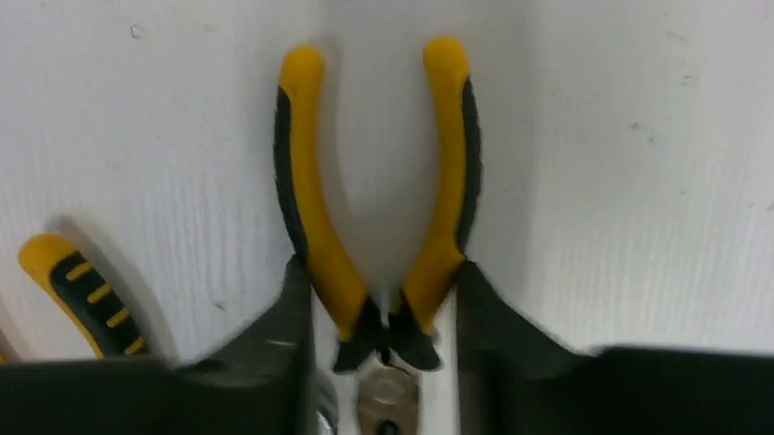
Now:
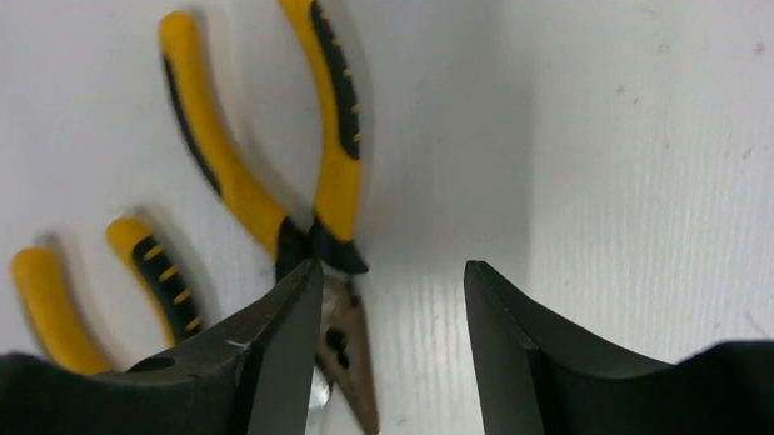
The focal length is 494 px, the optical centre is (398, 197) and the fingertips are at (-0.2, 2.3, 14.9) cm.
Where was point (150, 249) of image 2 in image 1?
[75, 267]
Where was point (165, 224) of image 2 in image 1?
[96, 237]
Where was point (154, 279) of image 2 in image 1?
[80, 300]
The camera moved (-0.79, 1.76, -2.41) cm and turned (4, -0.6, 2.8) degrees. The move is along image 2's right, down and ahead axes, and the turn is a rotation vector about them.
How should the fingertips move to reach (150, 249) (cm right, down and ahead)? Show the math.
Same point in image 1: (75, 267)
Lens distortion: small
With the camera's turn undone = (75, 267) rotated by (-4, 0.6, -2.8) degrees = (83, 318)
Shift in y = 318 − 249 = 69 px
Pixels from centre = 318 − 197 = 121 px
Depth = (focal length × move down − pixels from centre × move ahead) ÷ shift = (494 × 1.76 − 121 × (-2.41)) ÷ 69 = (869.44 − (-291.61)) ÷ 69 = 1161.05 ÷ 69 = 16.8 cm
Right of the camera = (x − centre x) × depth ÷ focal length = (150 − 398) × 16.8 ÷ 494 = -8.4 cm
Down from the camera = (y − centre y) × depth ÷ focal length = (249 − 197) × 16.8 ÷ 494 = 1.8 cm
From the fingertips = (right, down, depth) − fingertips = (-8.4, 1.8, 16.8) − (-0.2, 2.3, 14.9) = (-8.2, -0.5, 1.9) cm
Is that point where the fingertips would close? no
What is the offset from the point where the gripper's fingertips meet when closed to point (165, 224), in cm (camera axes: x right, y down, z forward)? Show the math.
Same point in image 1: (96, 237)
Lens distortion: small
With the camera's turn undone = (96, 237) rotated by (-4, 0.6, -2.8) degrees = (103, 286)
Shift in x = 103 − 165 = -62 px
Pixels from centre = 103 − 398 = -295 px
Depth = (focal length × move right − pixels from centre × move ahead) ÷ shift = (494 × (-0.79) − (-295) × (-2.41)) ÷ (-62) = (-390.26 − 710.95) ÷ (-62) = -1101.21 ÷ (-62) = 17.8 cm
Right of the camera = (x − centre x) × depth ÷ focal length = (165 − 398) × 17.8 ÷ 494 = -8.4 cm
Down from the camera = (y − centre y) × depth ÷ focal length = (224 − 197) × 17.8 ÷ 494 = 1.0 cm
From the fingertips = (right, down, depth) − fingertips = (-8.4, 1.0, 17.8) − (-0.2, 2.3, 14.9) = (-8.2, -1.3, 2.9) cm
Is that point where the fingertips would close? no
